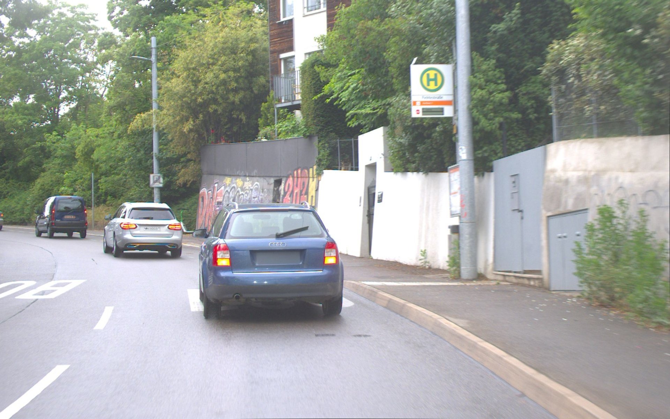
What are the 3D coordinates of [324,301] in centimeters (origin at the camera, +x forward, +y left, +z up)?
(1379, 10, -110)

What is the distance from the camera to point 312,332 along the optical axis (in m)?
13.4

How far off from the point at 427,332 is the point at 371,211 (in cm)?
1643

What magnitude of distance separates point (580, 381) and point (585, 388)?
29 centimetres

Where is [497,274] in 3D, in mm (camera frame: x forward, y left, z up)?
(20022, -2750, -1146)

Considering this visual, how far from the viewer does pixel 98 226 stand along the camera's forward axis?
51.3m

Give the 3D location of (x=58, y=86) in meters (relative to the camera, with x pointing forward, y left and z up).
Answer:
(77.01, 17.65, 7.63)

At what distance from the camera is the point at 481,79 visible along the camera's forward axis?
19964mm

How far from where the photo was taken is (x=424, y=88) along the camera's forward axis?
67.9 ft

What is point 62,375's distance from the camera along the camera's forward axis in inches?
402

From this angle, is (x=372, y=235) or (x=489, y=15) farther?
(x=372, y=235)

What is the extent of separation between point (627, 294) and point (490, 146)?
25.5ft

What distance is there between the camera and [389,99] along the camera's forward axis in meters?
26.6

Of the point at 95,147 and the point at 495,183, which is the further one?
the point at 95,147

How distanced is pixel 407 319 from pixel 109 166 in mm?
54076

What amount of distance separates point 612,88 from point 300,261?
15.1 ft

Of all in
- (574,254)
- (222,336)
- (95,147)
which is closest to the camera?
(222,336)

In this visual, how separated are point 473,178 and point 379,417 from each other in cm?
1208

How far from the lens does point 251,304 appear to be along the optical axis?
13.9 meters

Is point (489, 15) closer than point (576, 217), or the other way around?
point (576, 217)

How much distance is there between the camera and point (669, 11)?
12812 mm

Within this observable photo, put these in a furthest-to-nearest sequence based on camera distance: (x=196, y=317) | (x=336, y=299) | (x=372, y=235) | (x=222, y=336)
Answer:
(x=372, y=235)
(x=196, y=317)
(x=336, y=299)
(x=222, y=336)

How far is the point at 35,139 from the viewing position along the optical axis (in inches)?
3022
